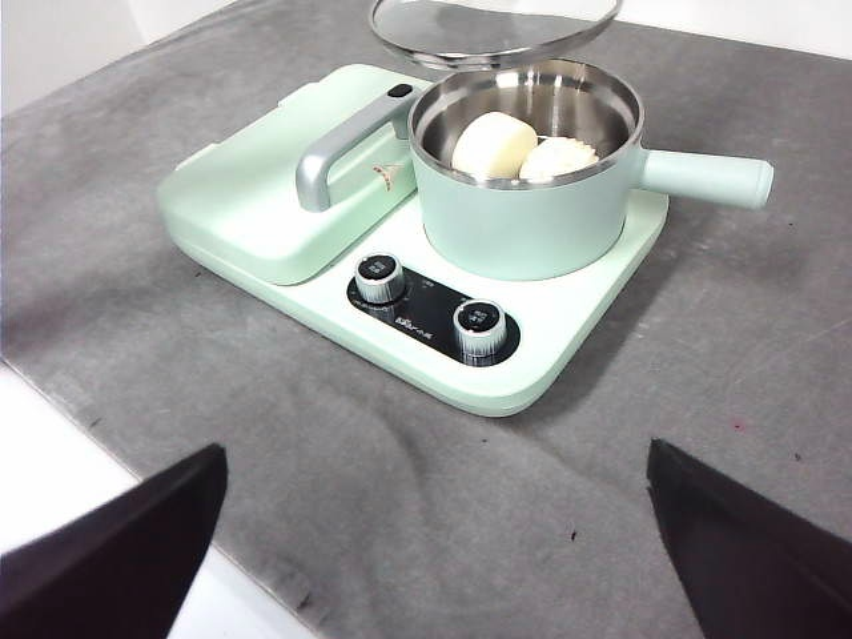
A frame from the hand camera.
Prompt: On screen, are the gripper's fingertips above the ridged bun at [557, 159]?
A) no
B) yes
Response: A

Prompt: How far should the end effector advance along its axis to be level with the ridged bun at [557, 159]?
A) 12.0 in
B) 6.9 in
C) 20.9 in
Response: A

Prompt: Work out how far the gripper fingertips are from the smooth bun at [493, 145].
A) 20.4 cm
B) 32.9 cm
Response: B

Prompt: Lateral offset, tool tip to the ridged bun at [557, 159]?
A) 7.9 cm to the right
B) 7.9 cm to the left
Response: A

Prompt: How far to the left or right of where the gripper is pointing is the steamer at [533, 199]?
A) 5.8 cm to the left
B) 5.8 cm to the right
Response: B

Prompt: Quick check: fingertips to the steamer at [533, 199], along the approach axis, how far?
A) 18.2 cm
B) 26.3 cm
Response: B

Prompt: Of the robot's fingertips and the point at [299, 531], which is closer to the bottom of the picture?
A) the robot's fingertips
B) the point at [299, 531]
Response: B

